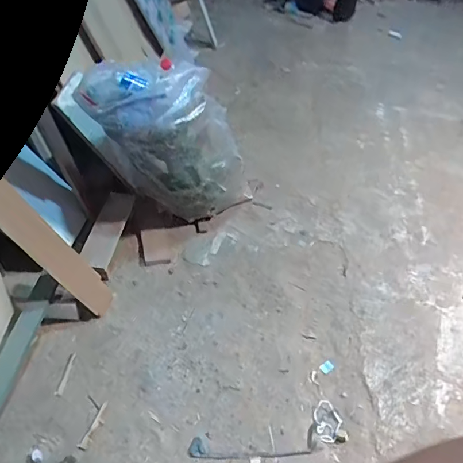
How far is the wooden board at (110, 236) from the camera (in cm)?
144.1
